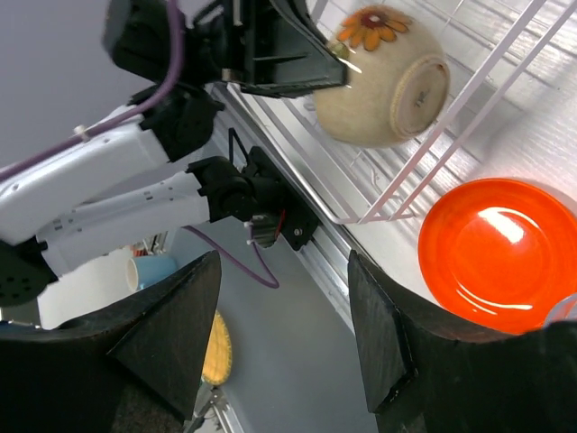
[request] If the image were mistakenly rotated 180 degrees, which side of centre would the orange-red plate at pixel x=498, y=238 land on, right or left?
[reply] Left.
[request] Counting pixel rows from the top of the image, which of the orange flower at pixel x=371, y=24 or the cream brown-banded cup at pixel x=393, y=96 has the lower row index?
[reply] The orange flower.
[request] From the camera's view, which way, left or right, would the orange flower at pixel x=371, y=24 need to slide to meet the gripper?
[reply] Left.
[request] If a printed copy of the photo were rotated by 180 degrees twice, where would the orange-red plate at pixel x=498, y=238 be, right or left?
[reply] Right.
